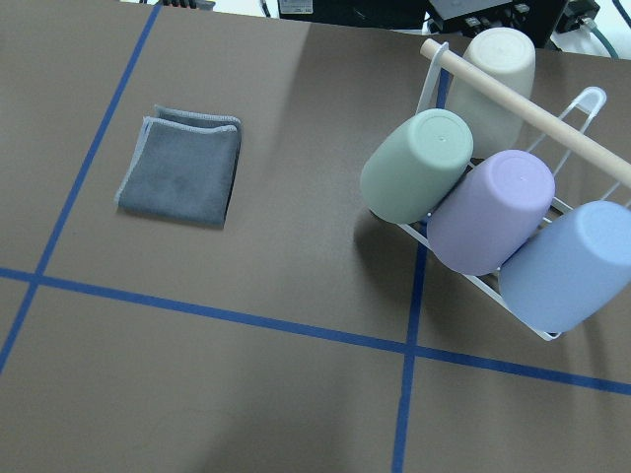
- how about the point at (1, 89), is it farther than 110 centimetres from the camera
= No.
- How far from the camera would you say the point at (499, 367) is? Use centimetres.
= 42.9
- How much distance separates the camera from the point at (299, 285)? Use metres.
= 0.474
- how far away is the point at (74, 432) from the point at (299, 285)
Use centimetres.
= 25.9
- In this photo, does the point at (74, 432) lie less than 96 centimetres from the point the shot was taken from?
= Yes.
